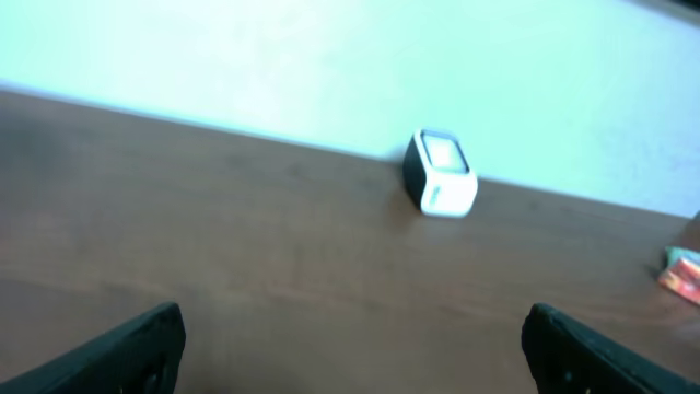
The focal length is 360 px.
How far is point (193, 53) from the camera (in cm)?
49.2
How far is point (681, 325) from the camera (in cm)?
47.0
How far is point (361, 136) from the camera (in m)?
0.605
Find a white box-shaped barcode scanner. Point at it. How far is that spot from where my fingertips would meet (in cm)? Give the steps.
Where the fingertips would meet: pixel (348, 323), depth ~ 9.5 cm
White box-shaped barcode scanner: pixel (439, 174), depth ~ 49.1 cm
Ahead = object depth - fingertip depth = 49.1 - 9.5 = 39.6 cm
Right of the fingertips ~ 12.1 cm
Down from the fingertips ~ -6.6 cm
Total distance = sqrt(ahead**2 + right**2 + down**2) = sqrt(39.6**2 + 12.1**2 + (-6.6)**2) = 41.9 cm
